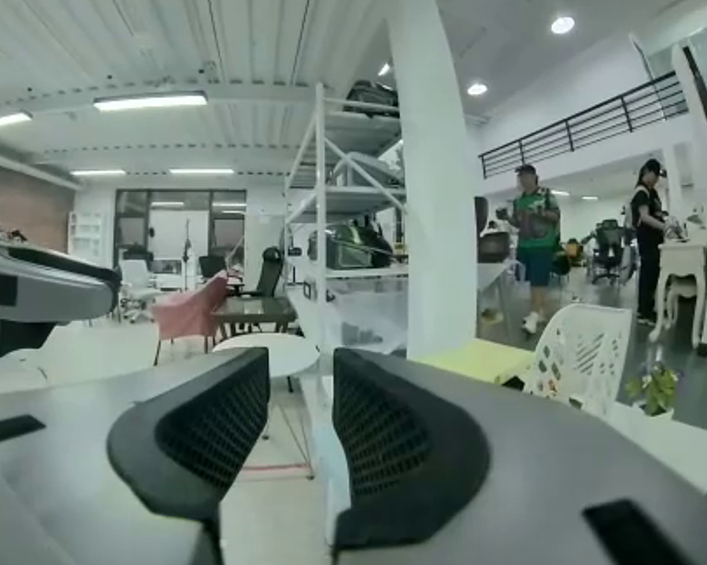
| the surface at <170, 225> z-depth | 4.11 m |
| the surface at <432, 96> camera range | 1.08 m |
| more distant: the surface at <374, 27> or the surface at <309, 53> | the surface at <309, 53> |
